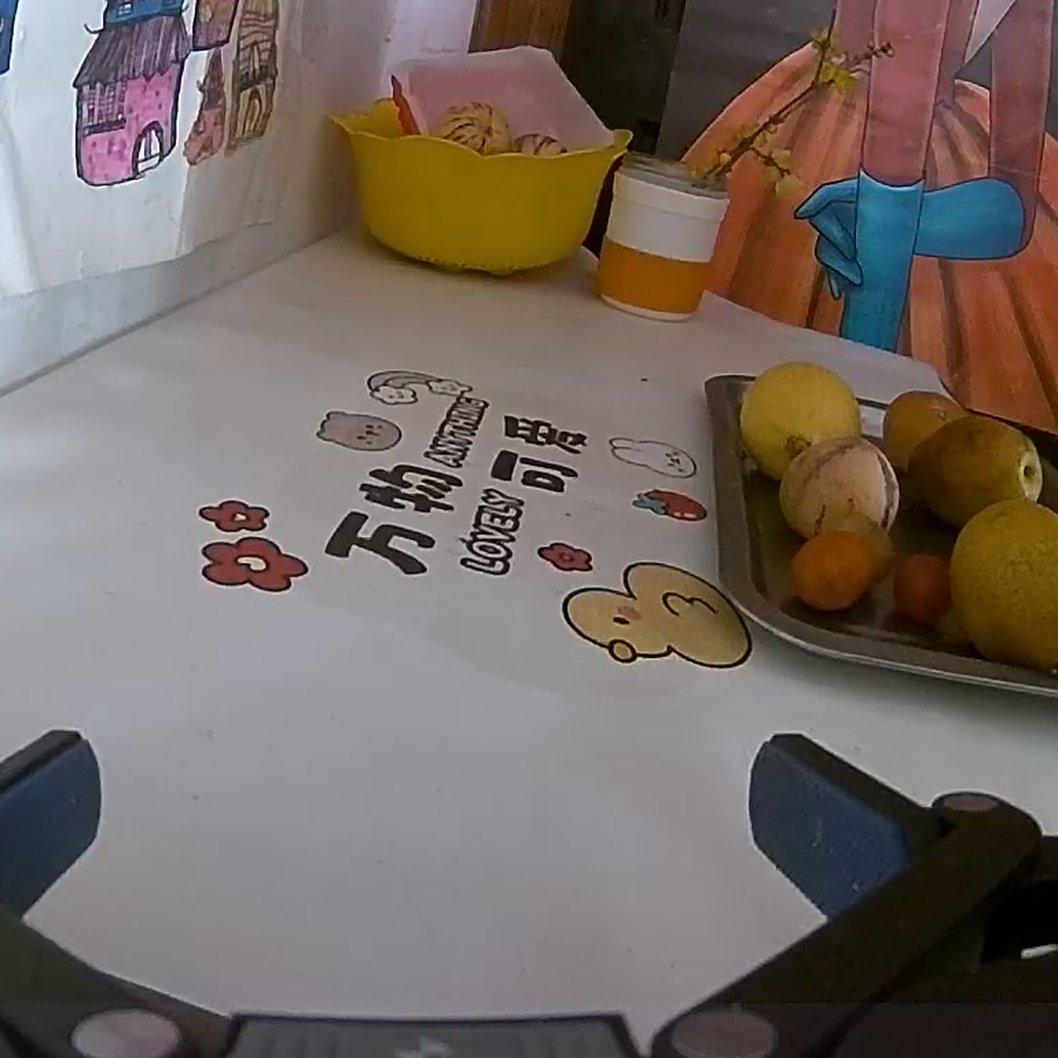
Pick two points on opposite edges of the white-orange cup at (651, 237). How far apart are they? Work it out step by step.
True size ~ 7.6 cm
Opposite edges: (606, 229), (713, 250)
Apparent size = sqrt((713 - 606)**2 + (250 - 229)**2) = 109 px
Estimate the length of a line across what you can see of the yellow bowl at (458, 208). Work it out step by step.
True size ~ 16.3 cm
Opposite edges: (358, 176), (595, 208)
Apparent size = sqrt((595 - 358)**2 + (208 - 176)**2) = 239 px
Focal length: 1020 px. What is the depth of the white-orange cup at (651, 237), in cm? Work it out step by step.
Depth = focal length * true size / apparent size = 1020 * 7.6 / 109 = 71.1 cm
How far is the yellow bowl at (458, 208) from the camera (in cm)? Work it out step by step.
Depth = focal length * true size / apparent size = 1020 * 16.3 / 239 = 69.6 cm
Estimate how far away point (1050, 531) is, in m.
0.290
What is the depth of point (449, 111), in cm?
62.6
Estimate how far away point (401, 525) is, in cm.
33.4
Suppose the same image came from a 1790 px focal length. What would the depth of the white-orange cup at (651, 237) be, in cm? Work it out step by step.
Depth = focal length * true size / apparent size = 1790 * 7.6 / 109 = 124.8 cm
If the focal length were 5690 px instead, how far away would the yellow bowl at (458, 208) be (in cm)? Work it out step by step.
Depth = focal length * true size / apparent size = 5690 * 16.3 / 239 = 388.1 cm
